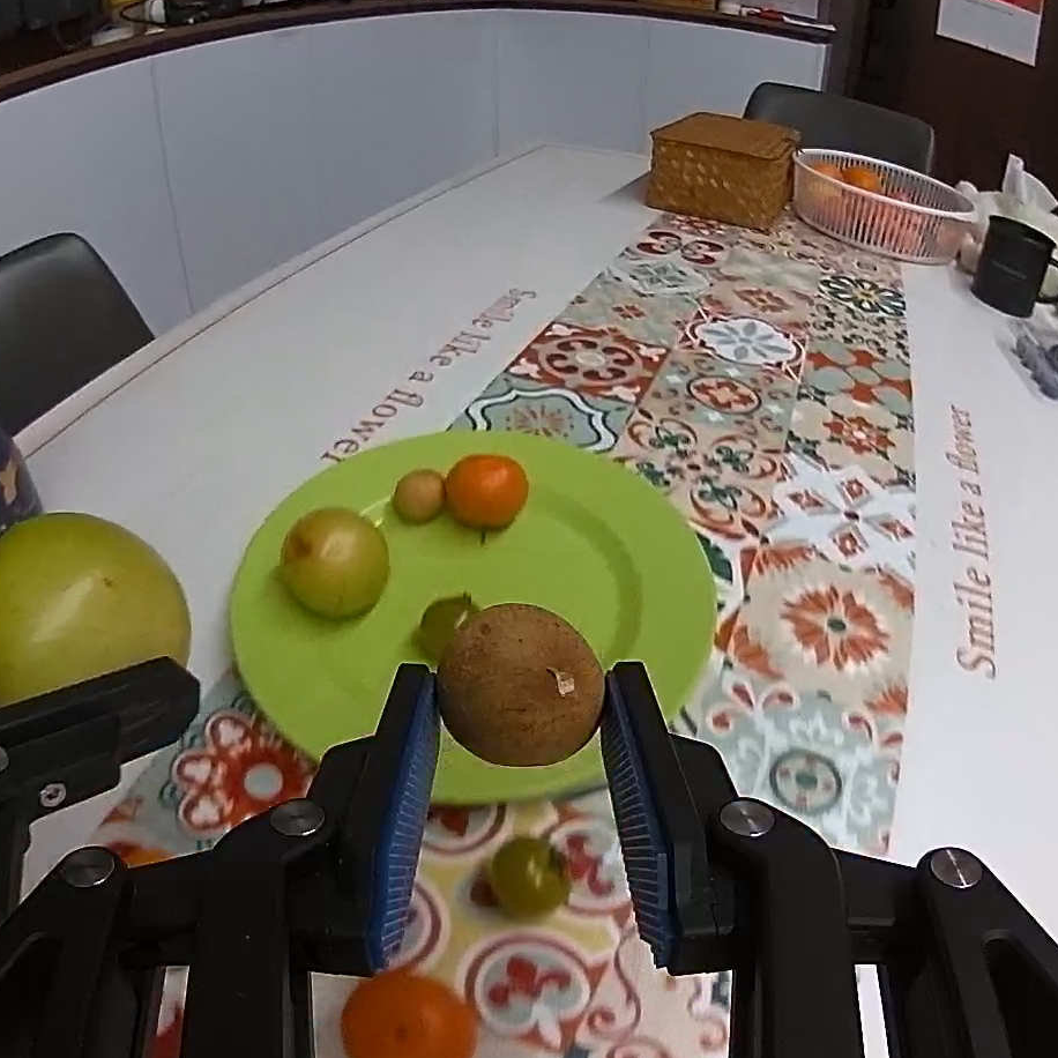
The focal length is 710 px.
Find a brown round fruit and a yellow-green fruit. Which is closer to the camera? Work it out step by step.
Brown round fruit: at (521, 691), depth ~ 10.8 cm
Yellow-green fruit: at (335, 563), depth ~ 29.2 cm
Comparison: 10.8 < 29.2
Answer: brown round fruit
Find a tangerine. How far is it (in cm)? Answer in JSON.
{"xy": [486, 489], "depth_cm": 34.5}
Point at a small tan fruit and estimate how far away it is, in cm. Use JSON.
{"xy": [419, 494], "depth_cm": 35.6}
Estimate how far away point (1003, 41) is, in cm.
145.0
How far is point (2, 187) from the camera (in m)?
0.726
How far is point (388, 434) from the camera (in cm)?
44.0
